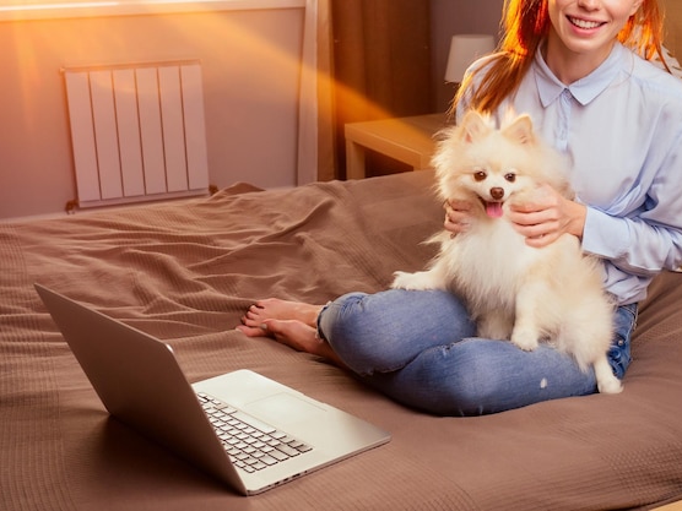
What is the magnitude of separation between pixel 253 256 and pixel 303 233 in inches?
6.6

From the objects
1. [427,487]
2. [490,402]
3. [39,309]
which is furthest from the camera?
[39,309]

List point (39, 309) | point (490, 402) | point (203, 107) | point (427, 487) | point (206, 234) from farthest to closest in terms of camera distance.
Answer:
point (203, 107) → point (206, 234) → point (39, 309) → point (490, 402) → point (427, 487)

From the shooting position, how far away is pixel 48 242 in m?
2.45

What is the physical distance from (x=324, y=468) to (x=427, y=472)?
0.15 metres

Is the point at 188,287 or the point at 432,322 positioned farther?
the point at 188,287

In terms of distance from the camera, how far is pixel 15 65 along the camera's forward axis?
13.0ft

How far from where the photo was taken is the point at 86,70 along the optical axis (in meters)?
4.02

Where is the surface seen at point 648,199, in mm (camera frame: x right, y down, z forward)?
(607, -111, 1801)

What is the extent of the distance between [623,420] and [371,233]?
1.07 metres

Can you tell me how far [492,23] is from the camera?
3928 mm

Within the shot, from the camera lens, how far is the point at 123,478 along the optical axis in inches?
52.0

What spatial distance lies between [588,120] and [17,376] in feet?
3.91

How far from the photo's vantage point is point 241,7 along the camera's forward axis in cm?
423

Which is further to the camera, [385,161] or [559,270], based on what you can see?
[385,161]

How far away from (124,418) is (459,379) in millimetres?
543

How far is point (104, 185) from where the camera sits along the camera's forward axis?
417 cm

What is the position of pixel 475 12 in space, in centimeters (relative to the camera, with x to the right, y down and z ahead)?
(59, -107, 405)

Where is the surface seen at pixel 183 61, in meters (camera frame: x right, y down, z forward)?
(-0.72, -0.88, 4.19)

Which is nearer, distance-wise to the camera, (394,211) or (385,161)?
(394,211)

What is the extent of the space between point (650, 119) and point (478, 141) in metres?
0.36

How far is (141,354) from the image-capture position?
3.97 ft

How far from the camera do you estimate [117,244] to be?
2.43 meters
